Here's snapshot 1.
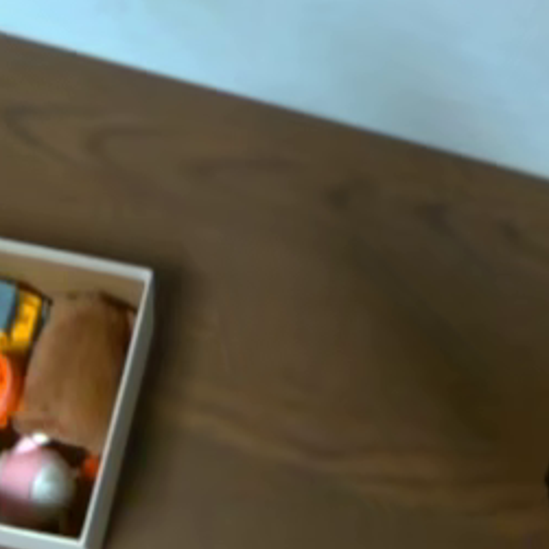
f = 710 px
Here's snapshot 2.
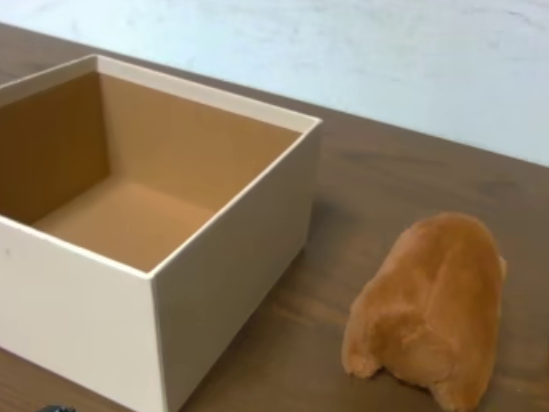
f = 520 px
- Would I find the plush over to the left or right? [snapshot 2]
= right
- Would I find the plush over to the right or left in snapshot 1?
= left
